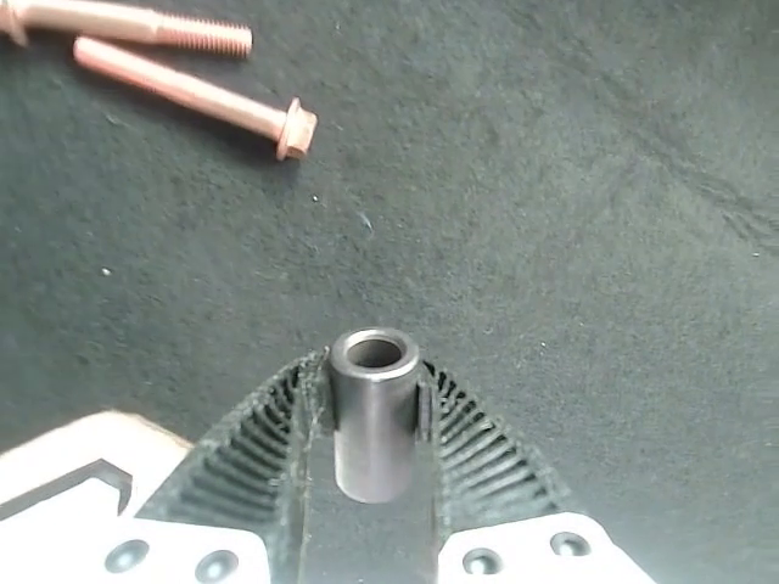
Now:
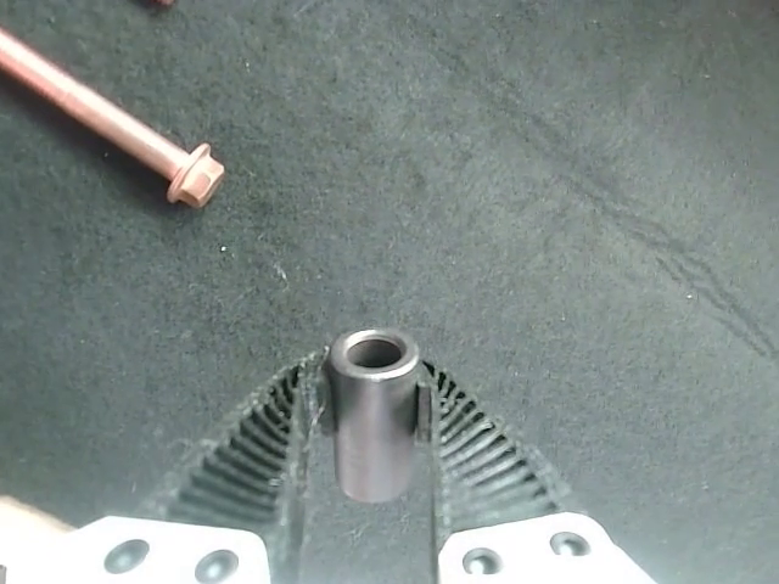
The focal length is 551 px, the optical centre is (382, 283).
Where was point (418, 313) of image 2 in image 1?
[490, 262]
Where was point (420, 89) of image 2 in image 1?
[494, 48]
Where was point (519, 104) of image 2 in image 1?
[590, 61]
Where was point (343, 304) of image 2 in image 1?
[421, 252]
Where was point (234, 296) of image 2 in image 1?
[324, 242]
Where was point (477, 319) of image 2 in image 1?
[546, 270]
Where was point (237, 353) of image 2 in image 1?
[328, 294]
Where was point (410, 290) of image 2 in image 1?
[483, 240]
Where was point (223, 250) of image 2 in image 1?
[315, 199]
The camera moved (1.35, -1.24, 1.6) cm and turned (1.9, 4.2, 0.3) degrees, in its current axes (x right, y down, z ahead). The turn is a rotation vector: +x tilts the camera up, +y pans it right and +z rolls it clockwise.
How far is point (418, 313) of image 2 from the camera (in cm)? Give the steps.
In image 1: (490, 262)
Lens distortion: small
Without the rotation = (490, 262) rotated by (-1.9, -4.2, -0.3) degrees = (448, 280)
Disparity in y = 280 − 313 = -33 px
Pixels from centre = 280 − 283 = -3 px
Depth = (focal length × move down − pixels from centre × move ahead) / disparity = (551 × (-1.24) − (-3) × 1.6) / (-33) = (-683.24 − (-4.8)) / (-33) = -678.44 / (-33) = 20.6 cm
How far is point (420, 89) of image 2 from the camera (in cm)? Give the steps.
In image 1: (494, 48)
Lens distortion: small
Without the rotation = (494, 48) rotated by (-1.9, -4.2, -0.3) degrees = (450, 71)
Disparity in x = 450 − 420 = 30 px
Pixels from centre = 450 − 382 = 68 px
Depth = (focal length × move right − pixels from centre × move ahead) / disparity = (551 × 1.35 − 68 × 1.6) / 30 = (743.85 − 108.8) / 30 = 635.05 / 30 = 21.2 cm
